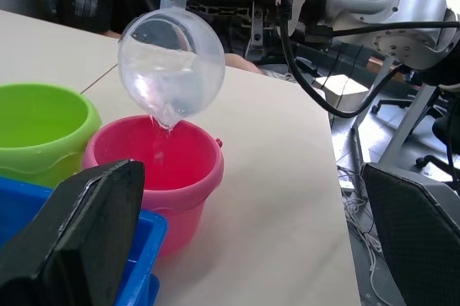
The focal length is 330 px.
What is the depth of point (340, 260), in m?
0.331
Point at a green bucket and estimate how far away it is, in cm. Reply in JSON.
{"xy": [41, 114], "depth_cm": 31.3}
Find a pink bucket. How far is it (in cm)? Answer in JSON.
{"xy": [182, 159], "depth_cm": 30.0}
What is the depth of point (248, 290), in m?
0.282
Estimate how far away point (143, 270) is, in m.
0.188
